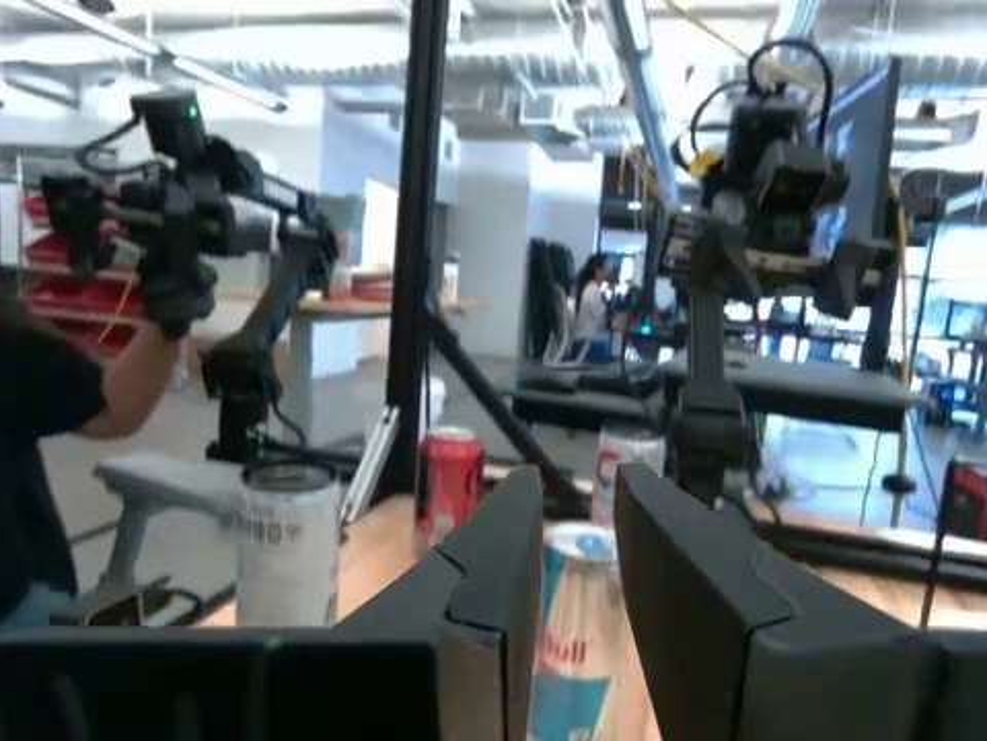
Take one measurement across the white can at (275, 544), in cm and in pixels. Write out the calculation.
True size ≈ 5.2 cm
Opposite edges: (238, 543), (337, 548)
Size in pixels = √((337 - 238)² + (548 - 543)²) = 99 px
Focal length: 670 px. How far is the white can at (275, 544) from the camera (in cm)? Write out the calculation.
Depth = focal length · true size / size in pixels = 670 · 5.2 / 99 = 35.2 cm
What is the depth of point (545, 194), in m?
4.813
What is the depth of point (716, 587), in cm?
7.0
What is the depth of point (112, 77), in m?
4.077
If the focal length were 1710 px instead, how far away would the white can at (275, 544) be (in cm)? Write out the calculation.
Depth = focal length · true size / size in pixels = 1710 · 5.2 / 99 = 89.8 cm
